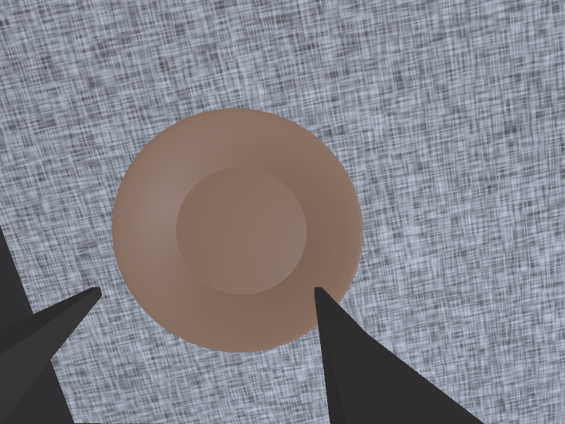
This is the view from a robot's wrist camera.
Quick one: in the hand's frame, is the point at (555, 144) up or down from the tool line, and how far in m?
up 0.06
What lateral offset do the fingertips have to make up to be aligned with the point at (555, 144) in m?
right 0.22
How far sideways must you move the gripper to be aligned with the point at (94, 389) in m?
left 0.11
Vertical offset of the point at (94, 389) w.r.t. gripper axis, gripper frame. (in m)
down 0.12
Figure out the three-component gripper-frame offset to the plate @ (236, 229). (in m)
right 0.00, up 0.00, forward 0.07
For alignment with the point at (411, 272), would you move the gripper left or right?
right
